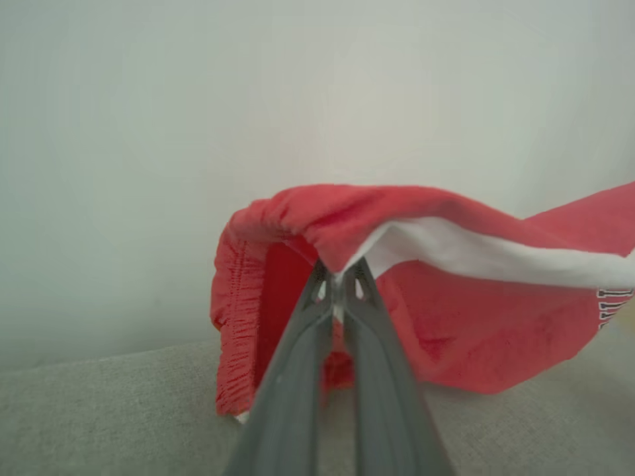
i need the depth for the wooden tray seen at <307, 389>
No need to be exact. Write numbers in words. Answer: No wooden tray in view.
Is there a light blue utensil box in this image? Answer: No.
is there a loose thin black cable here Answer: No.
What is the depth value of the spot at pixel <164, 300>? No need to be exact. Write numbers in words. Answer: Three hundred nineteen millimetres.
How far away does the spot at pixel <197, 260> sit from the point where this was shot? No need to be exact. Write numbers in words. Answer: Three hundred seventeen millimetres.
